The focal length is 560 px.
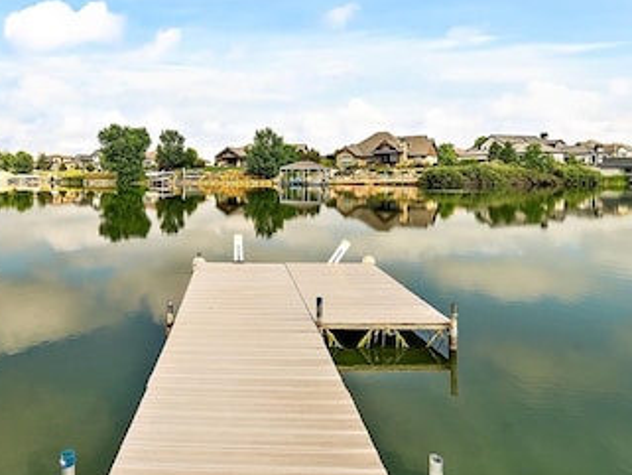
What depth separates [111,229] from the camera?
34.4 metres

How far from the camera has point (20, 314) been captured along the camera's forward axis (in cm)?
1594

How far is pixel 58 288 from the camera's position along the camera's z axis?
19079mm

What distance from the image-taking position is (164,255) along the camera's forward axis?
85.8 feet

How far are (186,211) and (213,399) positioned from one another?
40300mm

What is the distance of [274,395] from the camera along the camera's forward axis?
936 cm

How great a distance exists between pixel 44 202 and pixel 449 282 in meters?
46.8

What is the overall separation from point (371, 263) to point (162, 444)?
14179 millimetres

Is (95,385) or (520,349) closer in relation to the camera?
(95,385)

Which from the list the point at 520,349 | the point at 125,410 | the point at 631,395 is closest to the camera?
the point at 125,410

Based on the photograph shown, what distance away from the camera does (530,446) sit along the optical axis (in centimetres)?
1028

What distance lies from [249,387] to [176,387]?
3.98 ft

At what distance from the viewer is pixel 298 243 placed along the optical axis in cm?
3040

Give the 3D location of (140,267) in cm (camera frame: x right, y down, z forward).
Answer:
(-756, 125, 2320)

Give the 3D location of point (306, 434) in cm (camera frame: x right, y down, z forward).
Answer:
(-21, 269, 811)

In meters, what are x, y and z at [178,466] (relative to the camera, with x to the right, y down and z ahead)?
(-1.74, 2.79, 7.02)

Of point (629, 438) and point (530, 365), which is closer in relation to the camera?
point (629, 438)

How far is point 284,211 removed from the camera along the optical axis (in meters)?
47.3

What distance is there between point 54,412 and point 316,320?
6164mm

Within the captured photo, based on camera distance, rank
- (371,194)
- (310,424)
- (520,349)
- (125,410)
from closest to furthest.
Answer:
(310,424) → (125,410) → (520,349) → (371,194)

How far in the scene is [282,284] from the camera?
17.3 meters

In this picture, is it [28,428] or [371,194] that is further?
[371,194]

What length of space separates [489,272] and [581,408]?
12195 millimetres
